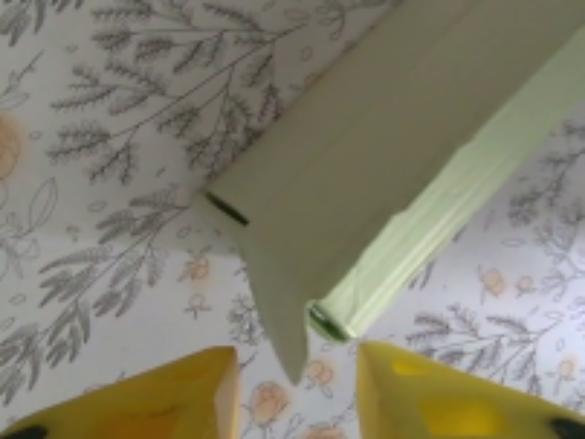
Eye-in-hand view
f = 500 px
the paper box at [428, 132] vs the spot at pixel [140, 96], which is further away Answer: The spot at pixel [140, 96]
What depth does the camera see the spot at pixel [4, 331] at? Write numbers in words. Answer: Twenty centimetres
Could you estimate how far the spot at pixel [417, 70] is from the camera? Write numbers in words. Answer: Fourteen centimetres
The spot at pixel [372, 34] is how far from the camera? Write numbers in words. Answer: Twenty-two centimetres
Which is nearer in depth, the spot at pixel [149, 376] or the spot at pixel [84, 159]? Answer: The spot at pixel [149, 376]
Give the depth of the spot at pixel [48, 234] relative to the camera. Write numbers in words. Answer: Twenty centimetres
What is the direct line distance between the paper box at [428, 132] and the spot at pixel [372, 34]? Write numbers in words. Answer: Eleven centimetres
